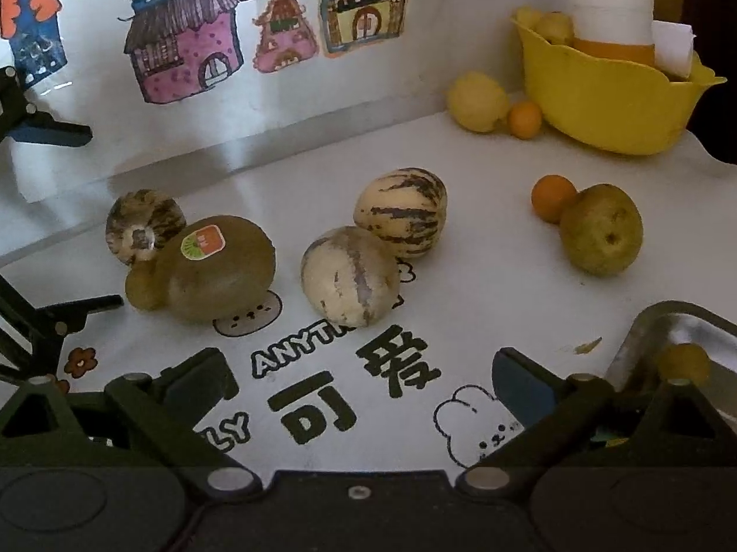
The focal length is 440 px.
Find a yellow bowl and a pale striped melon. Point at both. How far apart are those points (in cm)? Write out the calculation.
Yellow bowl: pixel (620, 106), depth: about 30.0 cm
Pale striped melon: pixel (349, 273), depth: about 20.1 cm
Difference across the image: about 25.1 cm
Depth difference = 30.0 - 20.1 = 9.9 cm
Straight-line distance = sqrt(difference across the image^2 + depth difference^2) = sqrt(25.1^2 + 9.9^2) = 27.0 cm
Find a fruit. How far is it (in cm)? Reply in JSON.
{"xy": [600, 228], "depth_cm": 21.2}
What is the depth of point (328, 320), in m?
0.224
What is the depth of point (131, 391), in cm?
7.8
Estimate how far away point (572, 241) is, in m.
0.229
